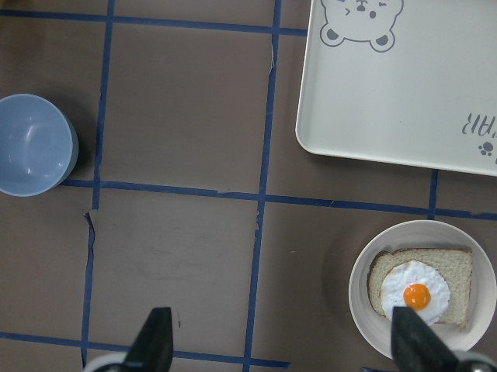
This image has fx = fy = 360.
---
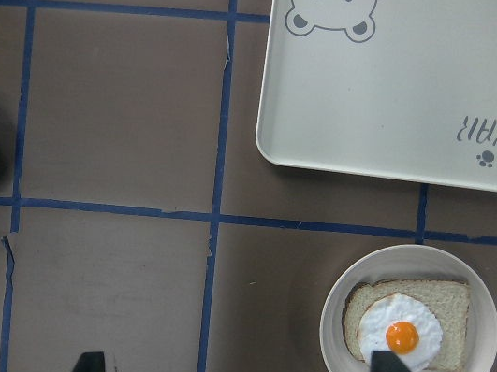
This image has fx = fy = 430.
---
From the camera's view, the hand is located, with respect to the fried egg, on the left.
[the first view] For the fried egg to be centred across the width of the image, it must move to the left.
